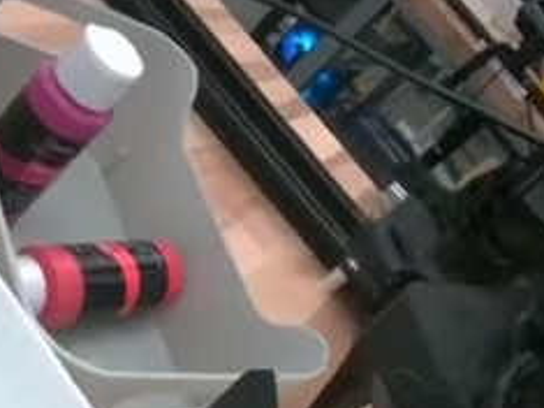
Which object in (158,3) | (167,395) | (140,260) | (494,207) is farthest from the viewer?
(158,3)

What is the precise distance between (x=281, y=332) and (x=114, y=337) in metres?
0.08

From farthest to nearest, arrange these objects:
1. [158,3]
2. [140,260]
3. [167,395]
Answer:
[158,3], [140,260], [167,395]

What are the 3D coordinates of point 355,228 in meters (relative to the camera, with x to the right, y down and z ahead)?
(0.061, 0.019, 0.557)

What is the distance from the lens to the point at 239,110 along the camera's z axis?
555mm

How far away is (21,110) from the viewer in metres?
0.30

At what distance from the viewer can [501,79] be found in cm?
166.2

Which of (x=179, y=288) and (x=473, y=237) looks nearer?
(x=179, y=288)

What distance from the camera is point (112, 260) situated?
315 mm

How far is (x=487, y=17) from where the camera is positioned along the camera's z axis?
1.88 meters

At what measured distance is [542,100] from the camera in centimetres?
178.1

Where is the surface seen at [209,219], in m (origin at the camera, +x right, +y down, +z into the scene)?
(-0.030, 0.008, 0.354)

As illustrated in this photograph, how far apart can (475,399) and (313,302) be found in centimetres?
23.8

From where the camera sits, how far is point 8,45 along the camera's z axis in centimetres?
34.4

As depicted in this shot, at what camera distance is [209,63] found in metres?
0.59

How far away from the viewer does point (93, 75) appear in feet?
0.94

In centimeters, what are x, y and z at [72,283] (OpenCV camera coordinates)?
(-7.9, 3.2, 29.6)

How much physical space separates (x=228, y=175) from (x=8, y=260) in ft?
1.01

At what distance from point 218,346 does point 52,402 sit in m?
0.14

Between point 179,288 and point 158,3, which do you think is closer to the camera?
point 179,288

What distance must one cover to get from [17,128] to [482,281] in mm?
316

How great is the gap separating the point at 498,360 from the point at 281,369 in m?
0.09

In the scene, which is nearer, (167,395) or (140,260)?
(167,395)
